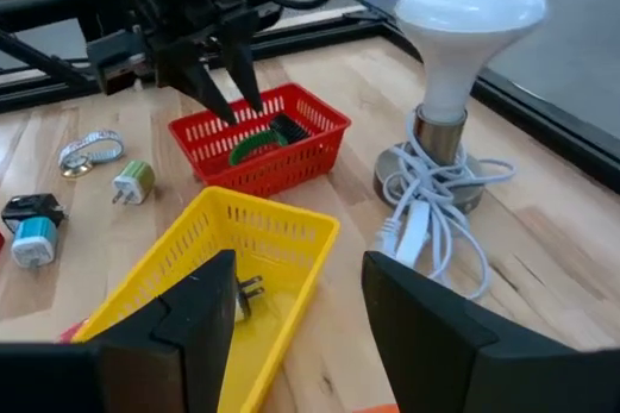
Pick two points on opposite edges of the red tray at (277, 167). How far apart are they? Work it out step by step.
Physical span ≈ 17.2 cm
Edges: (193, 167), (346, 118)
Span in pixels = √((346 - 193)² + (167 - 118)²) = 161 px
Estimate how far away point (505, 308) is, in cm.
26.9
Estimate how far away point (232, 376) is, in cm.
25.0
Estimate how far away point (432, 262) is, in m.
0.296
